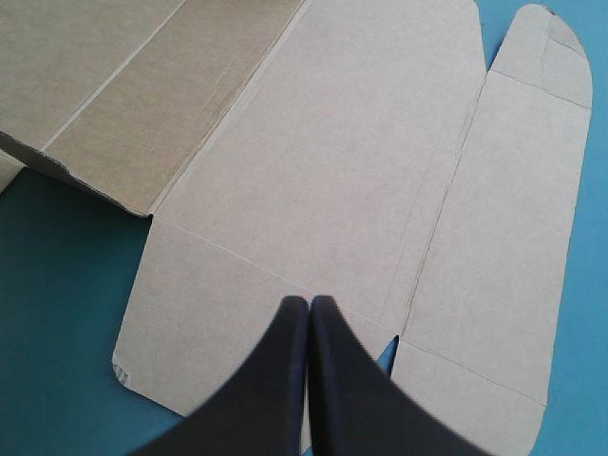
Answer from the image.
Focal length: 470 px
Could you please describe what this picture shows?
An unfolded piece of brown cardboard with creases and flaps lies on a blue-green surface, with dark gripper fingers reaching in from the bottom edge.
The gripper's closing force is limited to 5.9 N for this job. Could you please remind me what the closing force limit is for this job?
The closing force limit is 5.9 N.
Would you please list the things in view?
Unfolded cardboard, a blue-green surface and dark gripper fingers.
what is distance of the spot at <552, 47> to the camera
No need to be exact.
467 mm.
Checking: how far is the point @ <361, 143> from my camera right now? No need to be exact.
380 mm.
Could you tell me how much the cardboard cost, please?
Sorry, the photo can't tell me that.
